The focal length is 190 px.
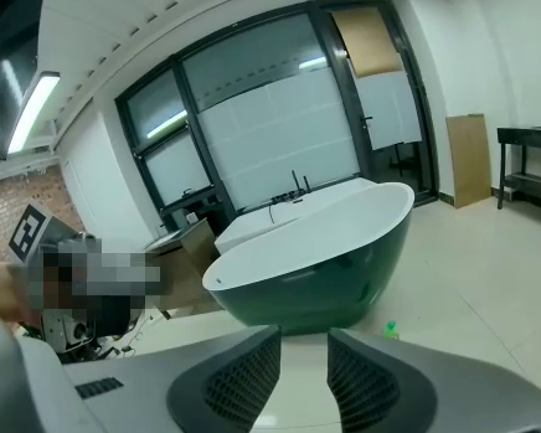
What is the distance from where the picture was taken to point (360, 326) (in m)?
0.85

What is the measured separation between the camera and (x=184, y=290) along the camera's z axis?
58.03 inches

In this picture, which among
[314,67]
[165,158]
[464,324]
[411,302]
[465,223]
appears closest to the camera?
[464,324]

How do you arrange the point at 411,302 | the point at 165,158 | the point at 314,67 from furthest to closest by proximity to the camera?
the point at 165,158 → the point at 314,67 → the point at 411,302

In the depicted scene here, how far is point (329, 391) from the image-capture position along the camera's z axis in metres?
0.60

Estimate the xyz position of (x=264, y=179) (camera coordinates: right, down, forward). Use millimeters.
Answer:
(-65, -406, 2055)

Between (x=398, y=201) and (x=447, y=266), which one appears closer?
(x=398, y=201)

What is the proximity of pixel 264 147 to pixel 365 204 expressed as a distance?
1280 mm

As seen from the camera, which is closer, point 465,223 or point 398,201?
point 398,201

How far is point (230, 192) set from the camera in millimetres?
2162

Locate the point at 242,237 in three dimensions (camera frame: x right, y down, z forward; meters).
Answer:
(-0.216, 0.160, 1.443)

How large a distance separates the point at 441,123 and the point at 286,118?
1.62 m

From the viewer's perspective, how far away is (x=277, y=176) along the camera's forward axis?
2027 mm

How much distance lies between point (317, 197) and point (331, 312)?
117.7 cm

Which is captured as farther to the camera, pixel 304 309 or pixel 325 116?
pixel 325 116

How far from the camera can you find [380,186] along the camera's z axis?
97.7 cm

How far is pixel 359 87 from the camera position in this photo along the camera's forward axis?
1.60 metres

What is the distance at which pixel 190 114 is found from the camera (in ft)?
6.24

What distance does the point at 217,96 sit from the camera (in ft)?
6.13

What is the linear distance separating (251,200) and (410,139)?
191.9cm

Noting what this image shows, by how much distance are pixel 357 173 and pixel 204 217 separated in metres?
1.85

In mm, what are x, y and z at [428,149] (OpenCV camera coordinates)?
(1759, -835, 1642)

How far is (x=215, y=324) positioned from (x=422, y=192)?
102.78 inches
